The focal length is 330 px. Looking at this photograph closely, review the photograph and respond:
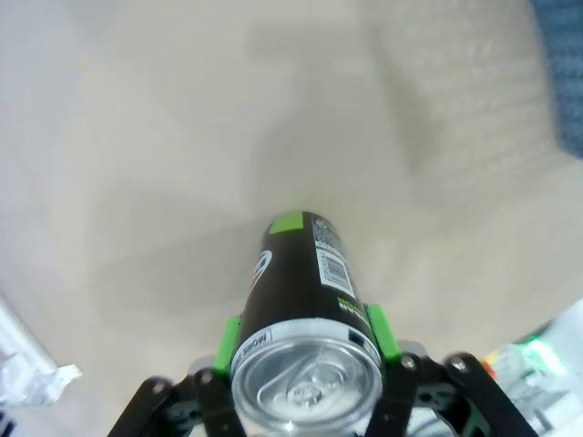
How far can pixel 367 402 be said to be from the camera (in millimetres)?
103

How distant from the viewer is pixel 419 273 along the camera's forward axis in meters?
0.249

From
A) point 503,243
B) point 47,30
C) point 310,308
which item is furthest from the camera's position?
point 503,243

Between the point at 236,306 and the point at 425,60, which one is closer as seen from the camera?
the point at 425,60

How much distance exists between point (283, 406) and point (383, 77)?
188 millimetres

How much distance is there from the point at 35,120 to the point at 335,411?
0.875 feet

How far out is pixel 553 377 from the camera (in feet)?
1.357

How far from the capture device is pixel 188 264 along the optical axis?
0.775ft

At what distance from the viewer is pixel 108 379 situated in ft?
0.946

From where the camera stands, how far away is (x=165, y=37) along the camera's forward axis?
17.3cm

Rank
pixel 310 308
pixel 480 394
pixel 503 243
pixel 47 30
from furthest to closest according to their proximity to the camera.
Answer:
1. pixel 503 243
2. pixel 47 30
3. pixel 310 308
4. pixel 480 394

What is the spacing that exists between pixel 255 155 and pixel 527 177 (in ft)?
0.705

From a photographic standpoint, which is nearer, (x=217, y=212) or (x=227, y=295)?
(x=217, y=212)

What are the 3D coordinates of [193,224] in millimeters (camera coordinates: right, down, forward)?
(-70, 0, 224)

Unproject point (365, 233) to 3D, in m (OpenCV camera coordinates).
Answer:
(0.052, 0.007, 0.232)

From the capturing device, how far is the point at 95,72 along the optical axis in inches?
6.98

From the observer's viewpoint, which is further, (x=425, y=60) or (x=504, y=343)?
(x=504, y=343)

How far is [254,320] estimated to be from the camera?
120mm

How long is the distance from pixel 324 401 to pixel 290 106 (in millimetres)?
164

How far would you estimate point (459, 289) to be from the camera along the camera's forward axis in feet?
0.847

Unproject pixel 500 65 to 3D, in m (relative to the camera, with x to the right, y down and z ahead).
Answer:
(0.149, -0.114, 0.185)

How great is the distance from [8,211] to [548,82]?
18.21 inches

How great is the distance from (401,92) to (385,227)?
95 millimetres
